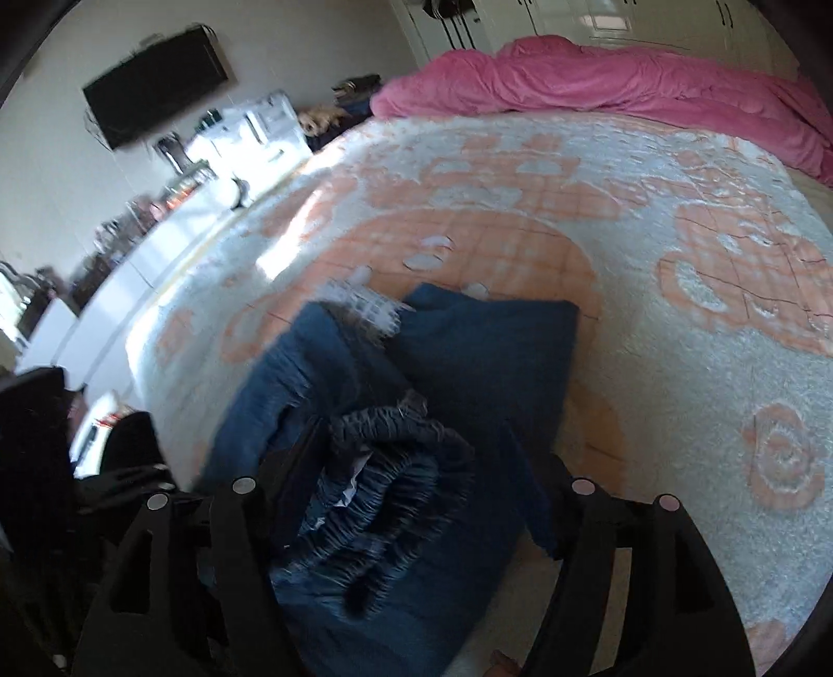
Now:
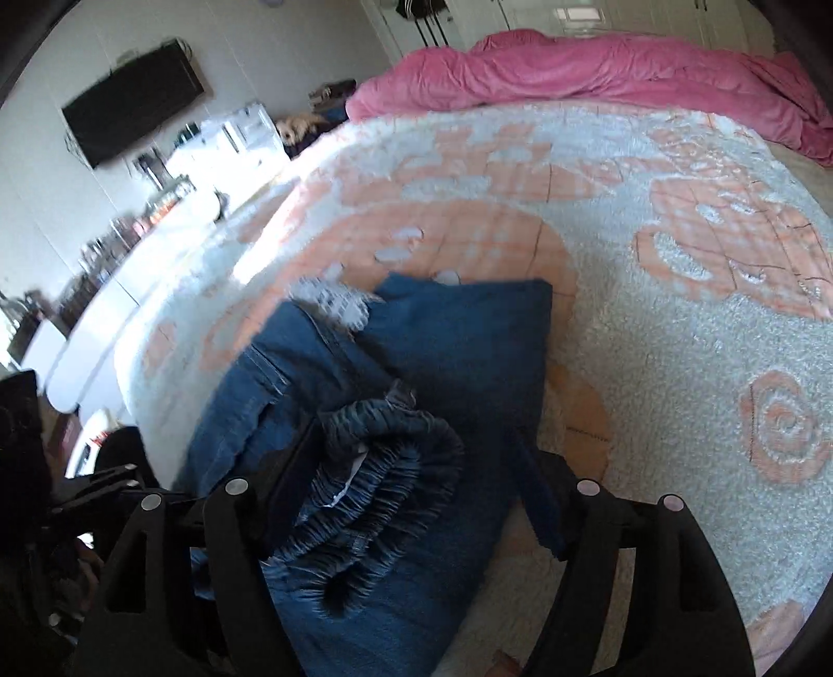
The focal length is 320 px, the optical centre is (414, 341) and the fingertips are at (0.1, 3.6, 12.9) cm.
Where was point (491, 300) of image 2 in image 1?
[518, 317]
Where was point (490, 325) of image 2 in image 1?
[516, 342]
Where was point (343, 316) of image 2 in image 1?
[373, 322]
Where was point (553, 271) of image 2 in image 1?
[579, 293]
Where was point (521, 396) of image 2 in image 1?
[542, 411]
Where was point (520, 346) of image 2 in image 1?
[544, 364]
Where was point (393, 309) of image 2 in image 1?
[423, 318]
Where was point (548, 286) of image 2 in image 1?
[574, 307]
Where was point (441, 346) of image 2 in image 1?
[467, 359]
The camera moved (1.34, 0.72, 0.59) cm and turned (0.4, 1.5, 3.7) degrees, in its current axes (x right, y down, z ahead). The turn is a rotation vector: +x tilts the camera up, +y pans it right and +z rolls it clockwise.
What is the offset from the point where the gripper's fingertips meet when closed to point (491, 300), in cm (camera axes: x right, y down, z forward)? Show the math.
In image 1: (518, 317)
Lens distortion: too large to triangulate
Estimated depth ≈ 15.3 cm
Right of the camera = (x - centre x) × depth / focal length = (491 - 414) × 15.3 / 320 = 3.7 cm
Down from the camera = (y - centre y) × depth / focal length = (300 - 341) × 15.3 / 320 = -2.0 cm
Offset = (right, down, depth) - fingertips = (3.7, -2.0, 15.3) - (0.1, 3.6, 12.9) = (3.6, -5.6, 2.4) cm
Between the fingers? no
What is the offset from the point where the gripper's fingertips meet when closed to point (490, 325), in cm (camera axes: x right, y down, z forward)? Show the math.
In image 1: (516, 342)
Lens distortion: too large to triangulate
Estimated depth ≈ 14.6 cm
Right of the camera = (x - centre x) × depth / focal length = (490 - 414) × 14.6 / 320 = 3.5 cm
Down from the camera = (y - centre y) × depth / focal length = (325 - 341) × 14.6 / 320 = -0.7 cm
Offset = (right, down, depth) - fingertips = (3.5, -0.7, 14.6) - (0.1, 3.6, 12.9) = (3.4, -4.3, 1.7) cm
Between the fingers? no
